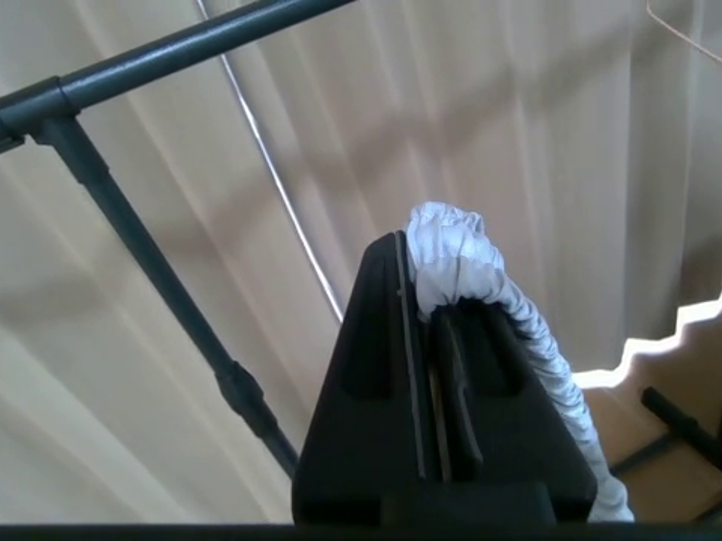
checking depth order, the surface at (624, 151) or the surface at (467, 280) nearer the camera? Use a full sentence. For the surface at (624, 151) versus the surface at (467, 280), closer to the camera is the surface at (467, 280).
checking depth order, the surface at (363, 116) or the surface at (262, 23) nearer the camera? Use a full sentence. For the surface at (363, 116) versus the surface at (262, 23), closer to the camera is the surface at (262, 23).
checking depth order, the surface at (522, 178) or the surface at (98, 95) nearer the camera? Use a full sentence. For the surface at (522, 178) versus the surface at (98, 95), closer to the camera is the surface at (98, 95).
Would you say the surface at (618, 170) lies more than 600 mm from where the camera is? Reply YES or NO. YES
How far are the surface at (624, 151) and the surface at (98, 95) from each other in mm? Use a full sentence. The surface at (98, 95) lies at a distance from the surface at (624, 151) of about 852 mm.
